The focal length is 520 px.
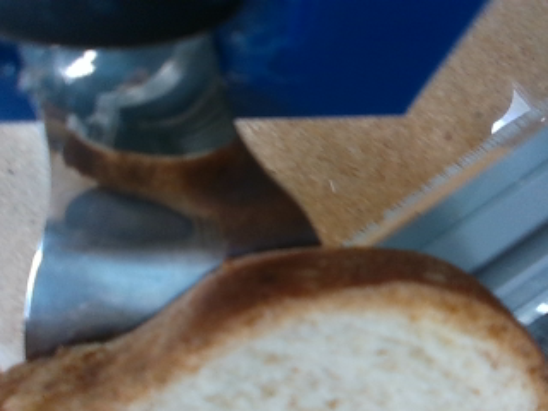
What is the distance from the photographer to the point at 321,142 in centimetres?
21.5

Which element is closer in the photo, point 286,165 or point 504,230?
point 504,230

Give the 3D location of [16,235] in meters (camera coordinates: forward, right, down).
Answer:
(0.214, -0.108, 0.013)

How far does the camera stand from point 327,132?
215mm

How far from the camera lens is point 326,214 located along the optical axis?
22.1cm

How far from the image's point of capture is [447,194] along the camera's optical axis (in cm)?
15.6

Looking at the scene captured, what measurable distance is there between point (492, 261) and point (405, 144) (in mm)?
78

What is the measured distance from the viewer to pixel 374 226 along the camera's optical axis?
160 mm

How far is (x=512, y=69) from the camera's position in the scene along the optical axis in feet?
0.708

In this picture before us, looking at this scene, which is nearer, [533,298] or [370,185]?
[533,298]

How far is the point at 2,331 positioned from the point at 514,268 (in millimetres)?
200

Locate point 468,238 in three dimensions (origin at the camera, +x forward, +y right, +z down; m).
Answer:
(0.154, 0.055, 0.010)

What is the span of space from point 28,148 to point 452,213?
161 mm

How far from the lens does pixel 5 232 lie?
0.699 feet

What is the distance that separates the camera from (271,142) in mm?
214

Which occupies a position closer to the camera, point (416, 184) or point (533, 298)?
point (533, 298)

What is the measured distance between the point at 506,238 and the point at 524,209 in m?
0.010

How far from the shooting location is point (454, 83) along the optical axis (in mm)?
215

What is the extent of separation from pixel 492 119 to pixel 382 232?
0.309 ft

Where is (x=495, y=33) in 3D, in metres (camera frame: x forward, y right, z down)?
(0.212, 0.086, -0.068)
